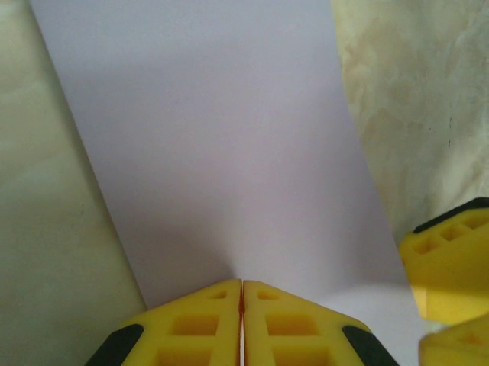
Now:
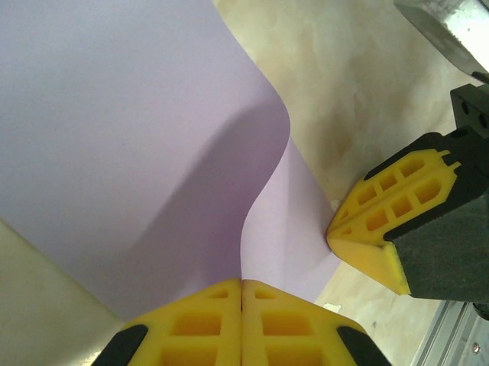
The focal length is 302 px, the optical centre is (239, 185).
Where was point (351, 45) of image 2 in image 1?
[428, 183]
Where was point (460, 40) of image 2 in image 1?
out of view
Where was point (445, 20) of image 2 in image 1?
out of view
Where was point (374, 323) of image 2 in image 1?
out of view
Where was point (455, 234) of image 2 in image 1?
out of view
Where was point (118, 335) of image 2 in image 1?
on the gripper
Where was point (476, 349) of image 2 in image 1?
out of view
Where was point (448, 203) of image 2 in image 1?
out of view
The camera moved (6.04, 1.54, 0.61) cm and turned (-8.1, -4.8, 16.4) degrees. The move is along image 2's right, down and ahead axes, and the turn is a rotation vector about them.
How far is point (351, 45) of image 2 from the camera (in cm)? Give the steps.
Match in image 1: (428, 183)
Lens distortion: small
Corrected for the turn = (428, 183) rotated by (8.1, 4.8, -16.4) degrees = (455, 77)
Parallax in x = 455 - 351 = 104 px
Pixels from centre = 455 - 239 = 216 px
Depth = (focal length × move right - pixels from centre × move ahead) / parallax = (302 × 6.04 - 216 × 0.61) / 104 = (1824.08 - 131.76) / 104 = 1692.32 / 104 = 16.3 cm
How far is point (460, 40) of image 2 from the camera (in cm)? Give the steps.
Match in image 1: out of view, so can't triangulate
Estimated depth ≈ 8.5 cm
